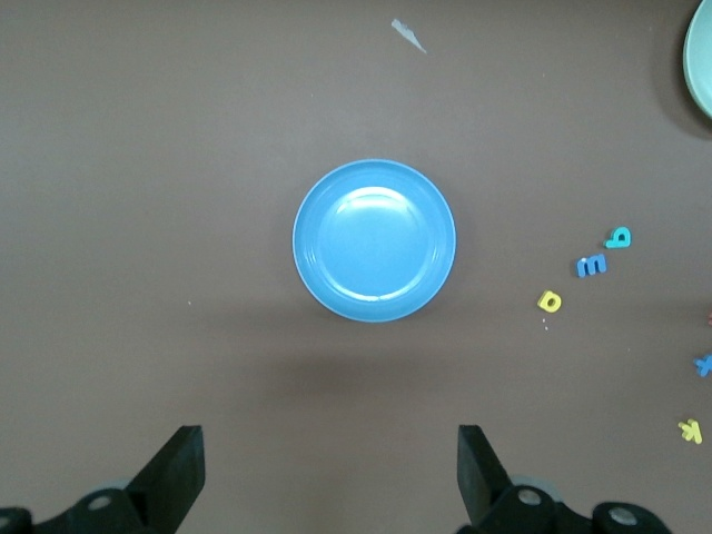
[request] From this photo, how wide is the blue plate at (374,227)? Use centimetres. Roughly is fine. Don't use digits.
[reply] twenty centimetres
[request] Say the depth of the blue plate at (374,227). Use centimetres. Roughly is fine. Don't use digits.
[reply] fifty-four centimetres
